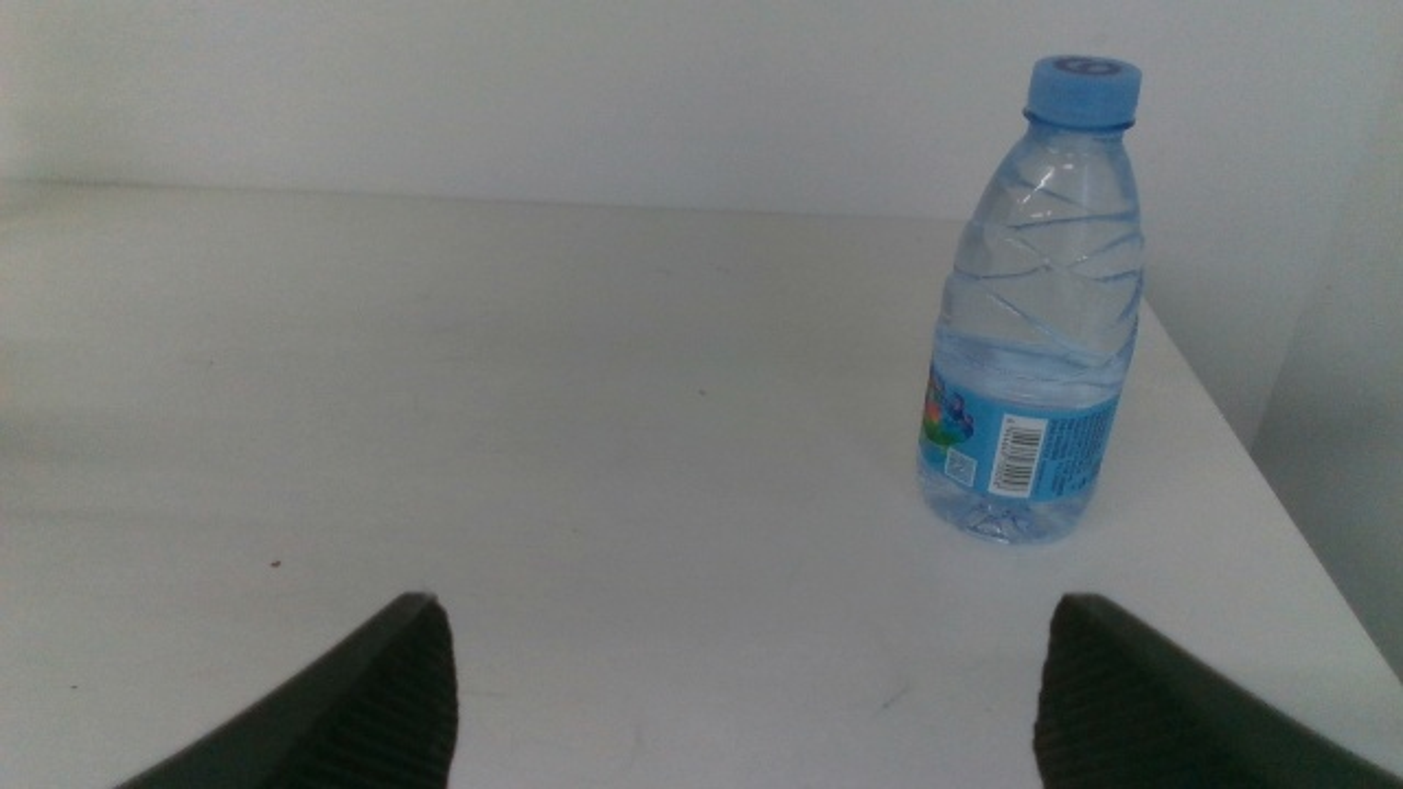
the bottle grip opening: 6.0cm
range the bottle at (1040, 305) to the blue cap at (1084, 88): 6.7cm
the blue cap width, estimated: 3.0cm
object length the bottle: 16.5cm
